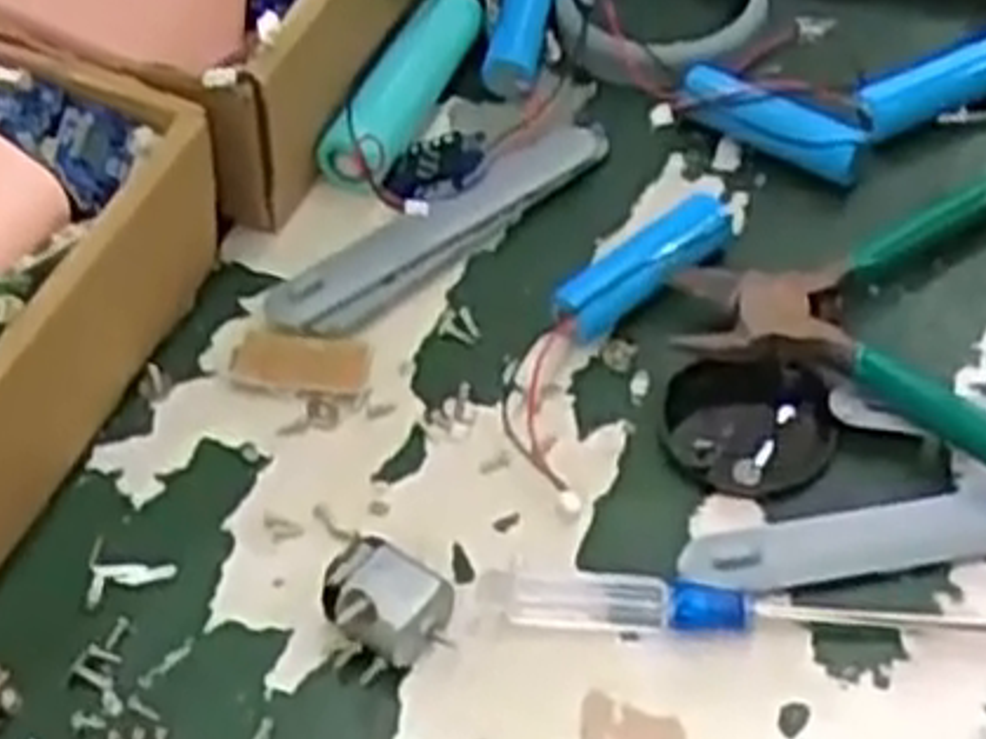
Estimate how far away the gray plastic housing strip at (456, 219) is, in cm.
39.1
